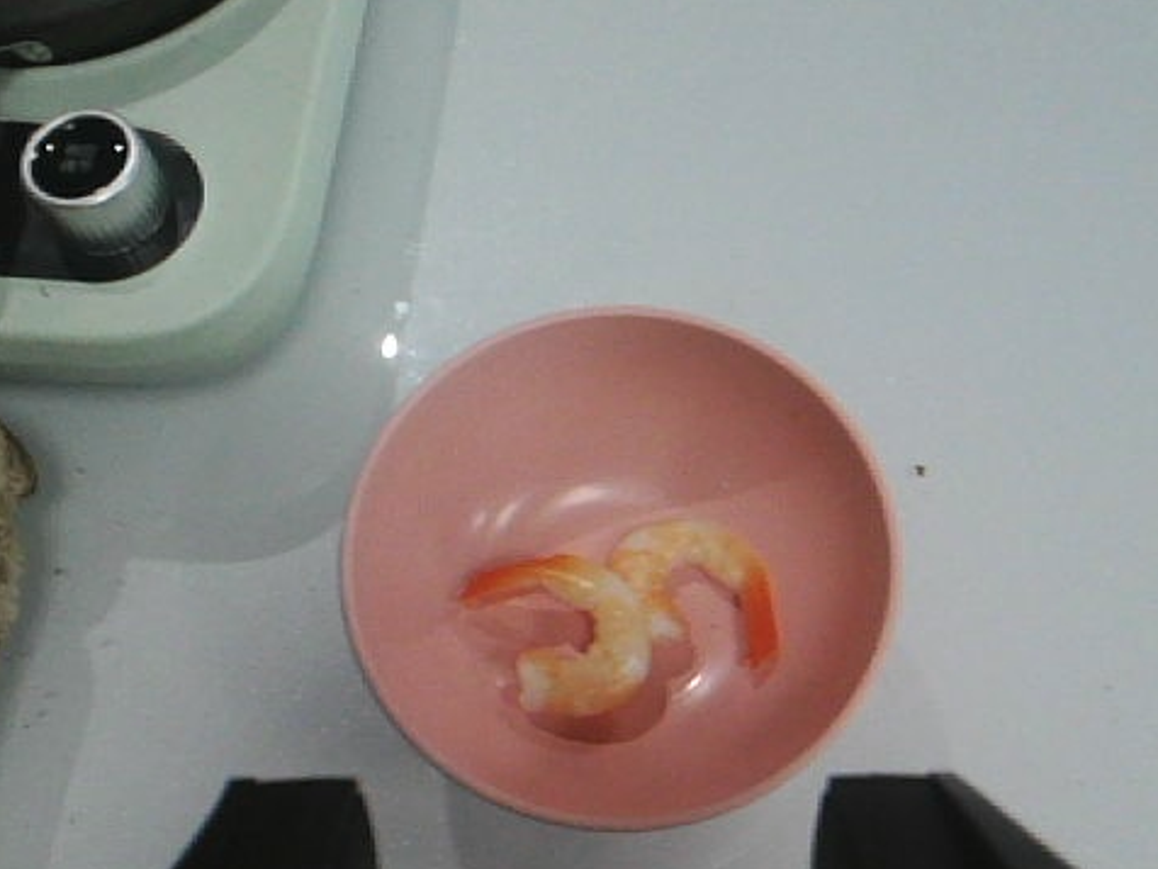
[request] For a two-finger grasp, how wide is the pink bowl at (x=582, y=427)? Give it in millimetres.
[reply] The span of the pink bowl at (x=582, y=427) from edge to edge is 134 mm.
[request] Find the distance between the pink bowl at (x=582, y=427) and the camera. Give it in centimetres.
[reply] The estimated depth of the pink bowl at (x=582, y=427) from the camera is 34.0 cm.
